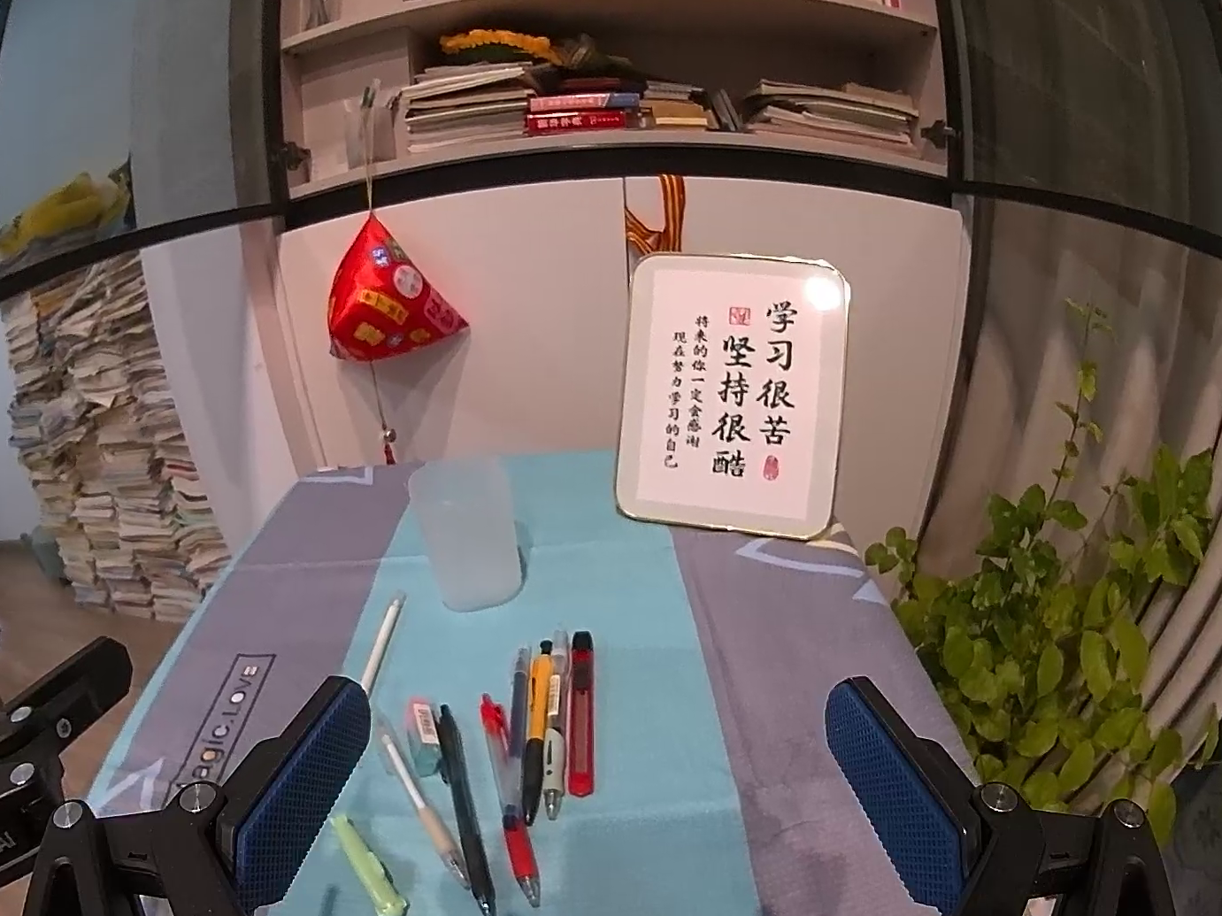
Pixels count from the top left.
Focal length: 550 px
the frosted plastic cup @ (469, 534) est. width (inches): 3
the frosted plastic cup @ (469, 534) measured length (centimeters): 11
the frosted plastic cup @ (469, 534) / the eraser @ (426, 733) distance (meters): 0.14
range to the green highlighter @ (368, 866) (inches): 8
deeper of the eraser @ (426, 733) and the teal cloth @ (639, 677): teal cloth
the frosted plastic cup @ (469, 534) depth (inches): 14
